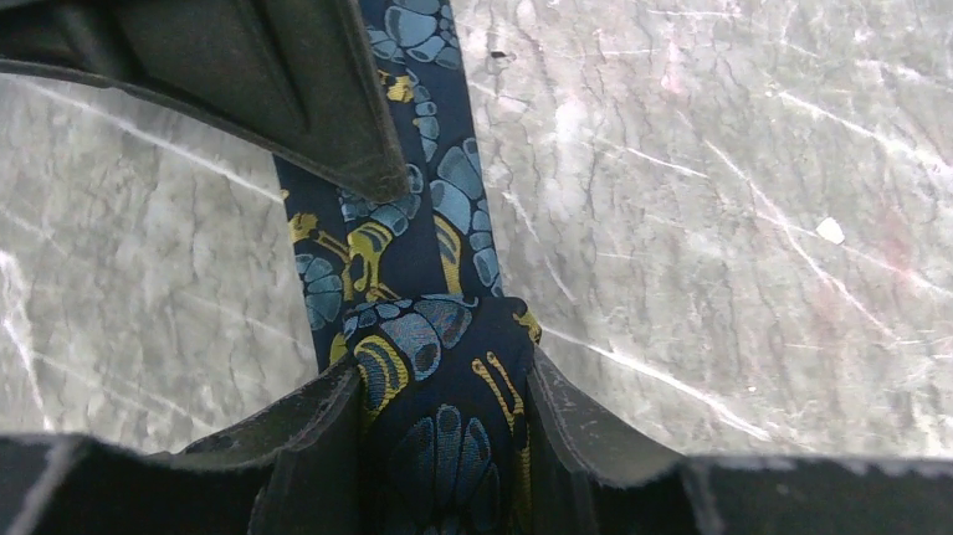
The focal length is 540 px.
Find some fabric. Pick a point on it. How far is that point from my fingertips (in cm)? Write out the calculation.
Where the fingertips would meet: pixel (455, 349), depth ≈ 14.9 cm
Fabric: pixel (410, 308), depth ≈ 13.6 cm
Forward = object depth − fingertip depth = 13.6 − 14.9 = -1.3 cm
Right of the fingertips ≈ -1.1 cm
Down from the fingertips ≈ -1.2 cm
Total distance = √(forward² + right² + down²) = √((-1.3)² + (-1.1)² + (-1.2)²) = 2.1 cm
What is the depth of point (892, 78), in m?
0.216
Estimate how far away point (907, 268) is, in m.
0.195
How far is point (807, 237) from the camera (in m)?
0.195
